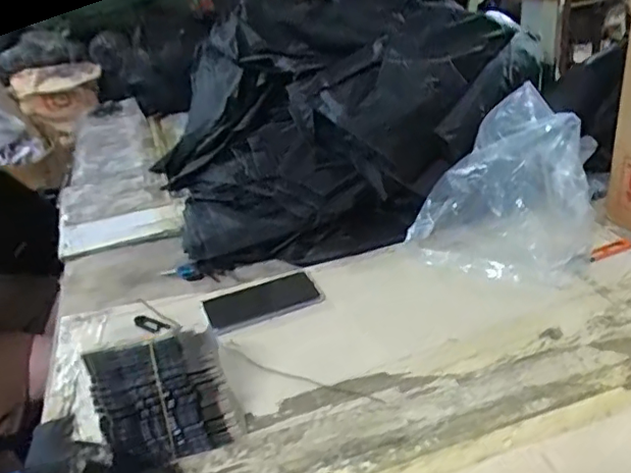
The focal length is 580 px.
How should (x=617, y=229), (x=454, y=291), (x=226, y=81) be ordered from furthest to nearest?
(x=226, y=81) > (x=617, y=229) > (x=454, y=291)

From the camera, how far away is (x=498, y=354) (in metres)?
0.648

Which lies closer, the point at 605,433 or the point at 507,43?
the point at 605,433

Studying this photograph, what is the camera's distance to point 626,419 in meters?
0.548

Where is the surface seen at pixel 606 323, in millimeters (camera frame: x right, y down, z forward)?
(339, 102, 664)

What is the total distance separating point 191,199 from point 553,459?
75.2 centimetres

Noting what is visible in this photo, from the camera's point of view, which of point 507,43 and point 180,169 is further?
point 180,169

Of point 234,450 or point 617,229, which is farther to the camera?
point 617,229

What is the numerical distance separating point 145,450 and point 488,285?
457mm

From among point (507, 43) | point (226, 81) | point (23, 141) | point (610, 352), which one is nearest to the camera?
point (610, 352)

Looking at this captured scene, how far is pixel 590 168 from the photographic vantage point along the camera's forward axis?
913mm

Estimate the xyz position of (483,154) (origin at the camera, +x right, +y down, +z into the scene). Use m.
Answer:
(0.254, -0.124, 0.867)

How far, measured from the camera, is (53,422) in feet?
2.143

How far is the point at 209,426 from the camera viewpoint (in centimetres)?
58.0

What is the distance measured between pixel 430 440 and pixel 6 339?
0.902 meters

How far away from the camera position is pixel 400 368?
64.9 centimetres

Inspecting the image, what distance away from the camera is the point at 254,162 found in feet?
3.097

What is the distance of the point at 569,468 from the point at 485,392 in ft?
0.359

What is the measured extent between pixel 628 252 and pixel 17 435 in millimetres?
1049

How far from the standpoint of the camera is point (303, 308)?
30.69 inches

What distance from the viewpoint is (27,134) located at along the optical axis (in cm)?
228.5

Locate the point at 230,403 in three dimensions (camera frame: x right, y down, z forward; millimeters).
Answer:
(-85, 169, 593)

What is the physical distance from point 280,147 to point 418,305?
346 millimetres
